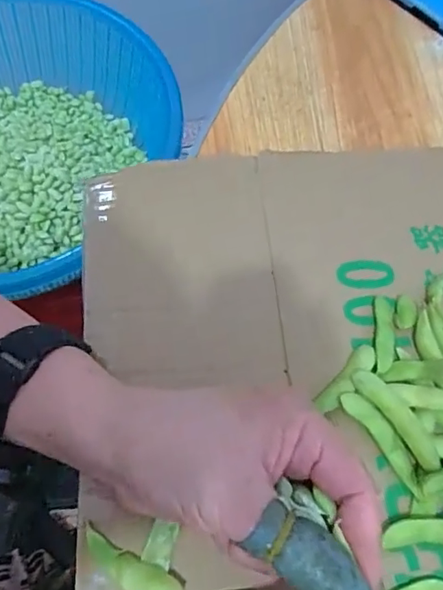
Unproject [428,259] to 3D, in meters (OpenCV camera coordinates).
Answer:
(0.127, -0.024, 0.342)

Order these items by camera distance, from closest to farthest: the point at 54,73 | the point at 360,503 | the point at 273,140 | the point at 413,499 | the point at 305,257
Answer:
the point at 360,503
the point at 413,499
the point at 305,257
the point at 273,140
the point at 54,73

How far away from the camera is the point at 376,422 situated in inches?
11.30

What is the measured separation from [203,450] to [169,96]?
0.511 metres

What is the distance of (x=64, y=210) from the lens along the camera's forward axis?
55.8 centimetres

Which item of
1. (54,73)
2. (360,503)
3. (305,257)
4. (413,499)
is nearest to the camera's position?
(360,503)

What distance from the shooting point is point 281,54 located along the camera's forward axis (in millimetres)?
408

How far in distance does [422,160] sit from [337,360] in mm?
158

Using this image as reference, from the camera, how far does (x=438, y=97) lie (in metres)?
0.408

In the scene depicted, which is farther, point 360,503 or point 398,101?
point 398,101

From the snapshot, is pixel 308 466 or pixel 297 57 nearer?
pixel 308 466

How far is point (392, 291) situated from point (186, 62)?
3.579ft

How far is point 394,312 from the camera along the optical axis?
1.054 feet

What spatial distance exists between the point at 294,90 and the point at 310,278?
158 mm

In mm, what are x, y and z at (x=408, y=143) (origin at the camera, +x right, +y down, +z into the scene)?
(130, -109, 380)

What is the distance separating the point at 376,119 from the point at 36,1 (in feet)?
1.447

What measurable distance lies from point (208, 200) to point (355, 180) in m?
0.101

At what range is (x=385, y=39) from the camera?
423 millimetres

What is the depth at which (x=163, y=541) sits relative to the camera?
0.261 metres

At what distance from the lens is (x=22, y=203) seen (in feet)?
1.773

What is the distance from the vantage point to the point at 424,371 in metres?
0.297

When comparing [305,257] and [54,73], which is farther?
[54,73]

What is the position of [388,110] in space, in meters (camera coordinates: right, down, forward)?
(0.121, -0.138, 0.395)
